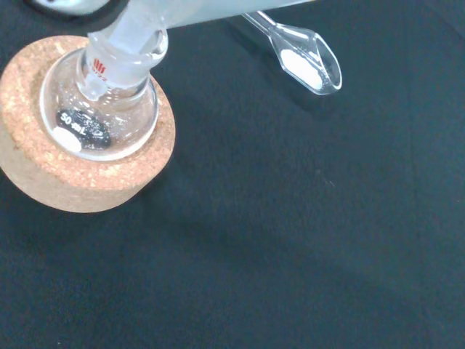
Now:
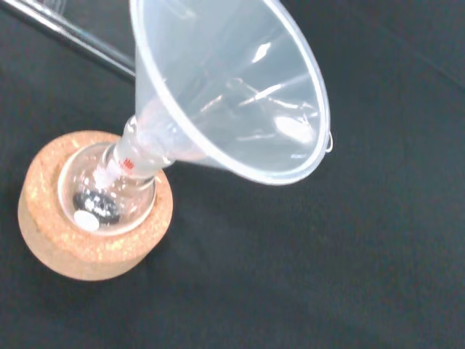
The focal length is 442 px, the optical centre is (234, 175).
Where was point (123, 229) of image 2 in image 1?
[118, 154]
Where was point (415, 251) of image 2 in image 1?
[418, 200]
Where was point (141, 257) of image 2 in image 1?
[140, 186]
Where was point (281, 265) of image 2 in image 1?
[286, 207]
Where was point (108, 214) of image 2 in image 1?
[100, 135]
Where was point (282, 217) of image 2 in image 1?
[288, 157]
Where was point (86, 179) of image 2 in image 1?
[75, 89]
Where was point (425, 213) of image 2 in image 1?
[428, 162]
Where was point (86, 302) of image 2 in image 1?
[74, 237]
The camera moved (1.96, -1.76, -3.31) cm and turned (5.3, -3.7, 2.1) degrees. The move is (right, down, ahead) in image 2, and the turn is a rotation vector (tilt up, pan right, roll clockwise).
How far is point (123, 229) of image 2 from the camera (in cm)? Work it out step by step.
Same point in image 1: (118, 154)
Lens distortion: small
Corrected for the turn = (118, 154) rotated by (-5.3, 3.7, -2.1) degrees = (148, 199)
Disparity in y = 199 − 229 = -30 px
Pixels from centre = 199 − 175 = 24 px
Depth = (focal length × move down − pixels from centre × move ahead) ÷ disparity = (442 × (-1.76) − 24 × (-3.31)) ÷ (-30) = (-777.92 − (-79.44)) ÷ (-30) = -698.48 ÷ (-30) = 23.3 cm
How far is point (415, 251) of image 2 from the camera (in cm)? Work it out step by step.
Same point in image 1: (418, 200)
Lens distortion: small
Corrected for the turn = (418, 200) rotated by (-5.3, 3.7, -2.1) degrees = (456, 235)
Disparity in x = 456 − 415 = 41 px
Pixels from centre = 456 − 234 = 222 px
Depth = (focal length × move right − pixels from centre × move ahead) ÷ disparity = (442 × 1.96 − 222 × (-3.31)) ÷ 41 = (866.32 − (-734.82)) ÷ 41 = 1601.14 ÷ 41 = 39.1 cm
